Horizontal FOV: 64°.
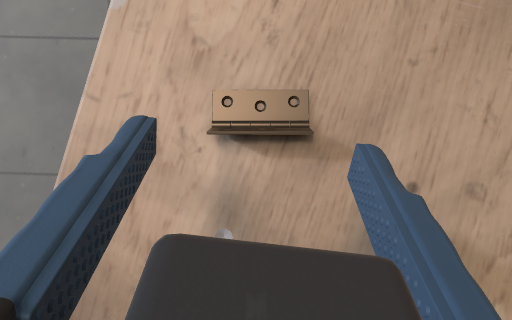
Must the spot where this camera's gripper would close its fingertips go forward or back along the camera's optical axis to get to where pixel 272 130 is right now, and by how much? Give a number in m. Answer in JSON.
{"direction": "forward", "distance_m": 0.078}

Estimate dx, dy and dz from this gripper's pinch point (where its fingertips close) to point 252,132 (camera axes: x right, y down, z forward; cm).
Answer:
(-0.2, -1.2, 7.4)

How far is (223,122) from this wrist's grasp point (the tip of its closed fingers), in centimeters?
10.0

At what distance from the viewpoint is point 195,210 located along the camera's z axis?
26.6 cm

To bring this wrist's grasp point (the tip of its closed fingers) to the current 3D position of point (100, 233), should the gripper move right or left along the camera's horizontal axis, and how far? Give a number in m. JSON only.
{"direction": "left", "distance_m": 0.041}

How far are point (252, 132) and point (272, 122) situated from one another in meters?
0.025

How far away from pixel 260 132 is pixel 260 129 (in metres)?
0.014

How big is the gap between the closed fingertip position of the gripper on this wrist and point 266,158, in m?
0.099

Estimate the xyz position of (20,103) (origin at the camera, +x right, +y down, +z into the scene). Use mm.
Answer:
(-683, -164, 1178)

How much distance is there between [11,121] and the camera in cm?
117.4

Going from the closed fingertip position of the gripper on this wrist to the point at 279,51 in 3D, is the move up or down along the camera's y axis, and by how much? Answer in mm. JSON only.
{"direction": "up", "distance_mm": 68}

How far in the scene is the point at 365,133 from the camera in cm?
26.7

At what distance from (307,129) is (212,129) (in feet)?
0.193

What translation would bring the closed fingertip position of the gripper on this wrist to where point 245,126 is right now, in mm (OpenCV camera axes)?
(-6, -17, 95)

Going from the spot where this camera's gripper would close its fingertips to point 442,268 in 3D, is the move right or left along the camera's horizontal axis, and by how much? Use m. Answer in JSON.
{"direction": "right", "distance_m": 0.047}

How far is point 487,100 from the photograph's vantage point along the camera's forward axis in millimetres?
266

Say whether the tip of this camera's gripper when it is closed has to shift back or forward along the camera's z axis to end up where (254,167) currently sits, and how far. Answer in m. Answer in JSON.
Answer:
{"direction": "forward", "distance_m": 0.098}

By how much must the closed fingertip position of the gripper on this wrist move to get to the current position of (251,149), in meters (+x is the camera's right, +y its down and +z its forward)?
(-0.003, -0.002, 0.099)

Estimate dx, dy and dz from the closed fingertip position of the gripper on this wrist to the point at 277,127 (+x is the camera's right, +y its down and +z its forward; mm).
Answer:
(14, -16, 94)

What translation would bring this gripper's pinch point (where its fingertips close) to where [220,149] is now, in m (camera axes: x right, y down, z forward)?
(-0.023, -0.002, 0.100)
